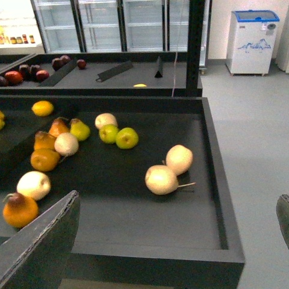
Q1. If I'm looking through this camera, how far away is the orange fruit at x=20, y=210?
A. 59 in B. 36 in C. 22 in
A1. C

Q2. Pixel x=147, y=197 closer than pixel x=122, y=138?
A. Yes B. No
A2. A

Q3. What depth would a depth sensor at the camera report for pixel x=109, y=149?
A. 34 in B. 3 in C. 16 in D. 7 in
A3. A

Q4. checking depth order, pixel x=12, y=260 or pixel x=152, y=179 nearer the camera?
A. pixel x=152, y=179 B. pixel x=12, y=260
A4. B

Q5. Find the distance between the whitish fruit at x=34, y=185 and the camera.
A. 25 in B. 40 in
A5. A

